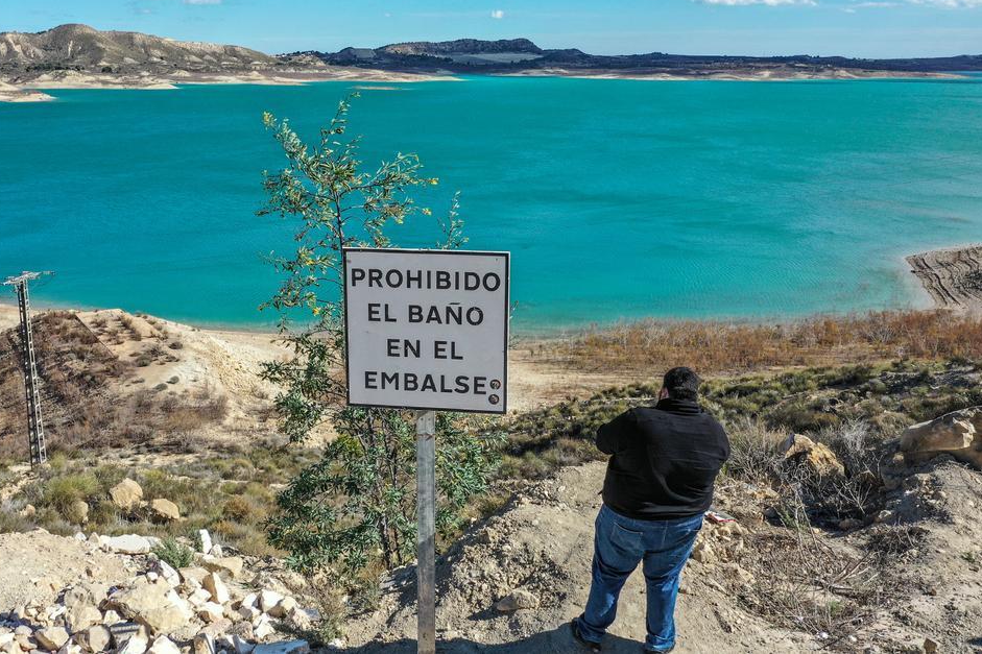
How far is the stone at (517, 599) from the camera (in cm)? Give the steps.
Edges: (494, 606), (538, 597)
True size: about 27.1 cm
Apparent size = sqrt((538 - 494)^2 + (606 - 597)^2) = 45 px
Focal length: about 830 px
Distance from the camera = focal length * true size / apparent size = 830 * 27.1 / 45 = 499.8 cm
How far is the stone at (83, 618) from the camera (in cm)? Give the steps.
Edges: (65, 624), (99, 610)
True size: about 21.6 cm
Apparent size = sqrt((99 - 65)^2 + (624 - 610)^2) = 37 px
Distance from the camera = focal length * true size / apparent size = 830 * 21.6 / 37 = 484.5 cm
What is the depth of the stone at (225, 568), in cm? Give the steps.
Edges: (201, 558), (243, 569)
True size: about 33.4 cm
Apparent size = sqrt((243 - 201)^2 + (569 - 558)^2) = 43 px
Distance from the camera = focal length * true size / apparent size = 830 * 33.4 / 43 = 644.7 cm
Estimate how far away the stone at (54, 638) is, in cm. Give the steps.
Edges: (34, 638), (69, 638)
True size: about 20.0 cm
Apparent size = 69 - 34 = 35 px
Distance from the camera = focal length * true size / apparent size = 830 * 20.0 / 35 = 474.3 cm
